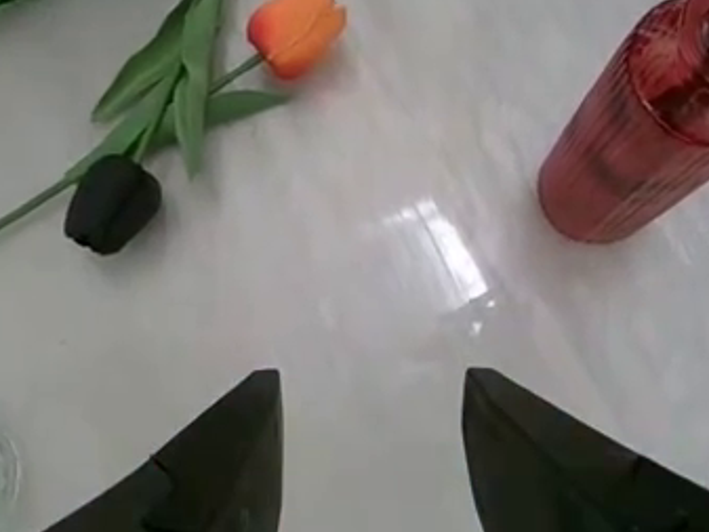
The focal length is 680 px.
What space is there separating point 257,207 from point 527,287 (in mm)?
126

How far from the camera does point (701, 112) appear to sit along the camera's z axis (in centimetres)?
20.7

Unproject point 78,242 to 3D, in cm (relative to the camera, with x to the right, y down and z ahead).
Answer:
(-12.1, -1.0, 29.2)

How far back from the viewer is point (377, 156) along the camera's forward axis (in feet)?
1.054

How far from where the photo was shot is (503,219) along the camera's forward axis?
0.312m

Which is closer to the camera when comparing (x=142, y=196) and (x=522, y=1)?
(x=142, y=196)

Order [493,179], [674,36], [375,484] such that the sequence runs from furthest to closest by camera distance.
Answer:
[493,179]
[375,484]
[674,36]

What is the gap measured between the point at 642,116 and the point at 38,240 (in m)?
0.261

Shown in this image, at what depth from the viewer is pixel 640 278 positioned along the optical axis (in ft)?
0.996

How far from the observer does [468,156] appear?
12.59 inches

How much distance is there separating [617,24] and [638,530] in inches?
12.62

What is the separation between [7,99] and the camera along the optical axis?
33.5 centimetres

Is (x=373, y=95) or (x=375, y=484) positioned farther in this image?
(x=373, y=95)

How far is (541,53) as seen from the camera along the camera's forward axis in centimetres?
33.1

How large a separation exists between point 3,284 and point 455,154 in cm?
22.1

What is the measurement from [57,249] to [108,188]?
51mm

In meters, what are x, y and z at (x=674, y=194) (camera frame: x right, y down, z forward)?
(0.113, -0.025, 0.250)

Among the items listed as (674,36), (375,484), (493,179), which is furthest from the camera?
(493,179)

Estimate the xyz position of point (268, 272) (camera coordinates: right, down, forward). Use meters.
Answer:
(-0.040, 0.003, 0.309)

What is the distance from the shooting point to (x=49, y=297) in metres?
0.310

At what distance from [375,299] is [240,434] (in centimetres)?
22.7

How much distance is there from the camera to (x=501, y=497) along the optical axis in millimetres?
89

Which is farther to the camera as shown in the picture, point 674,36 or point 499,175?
point 499,175
